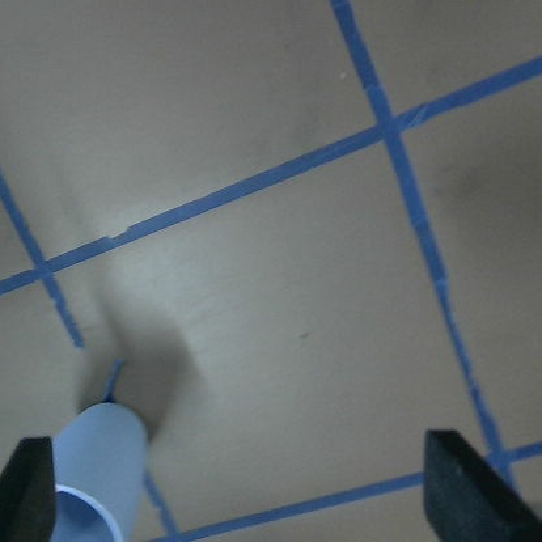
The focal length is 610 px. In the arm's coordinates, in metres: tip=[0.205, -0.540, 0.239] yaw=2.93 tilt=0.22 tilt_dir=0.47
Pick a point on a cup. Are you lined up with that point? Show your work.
Cup: at (96, 462)
Going straight down, the gripper lands at: (272, 234)
Gap right in the picture ≈ -0.101 m
Gap up in the picture ≈ -0.128 m
Picture right, in the arm's axes = (cos(yaw), sin(yaw)) = (cos(2.93), sin(2.93)) = (-0.978, 0.210)
Picture up, in the arm's axes = (-sin(yaw), cos(yaw)) = (-0.210, -0.978)
Move = gap right × picture right + gap up × picture up = -0.101 × (-0.978, 0.210) + (-0.128) × (-0.210, -0.978) = (0.126, 0.104) m
Target = tip + move = (0.205, -0.540) + (0.126, 0.104) = (0.331, -0.436) m
Length of the move = √(0.126² + 0.104²) = 0.163 m
Lined up (within 0.02 m)? 0.163 ≥ 0.02, so no
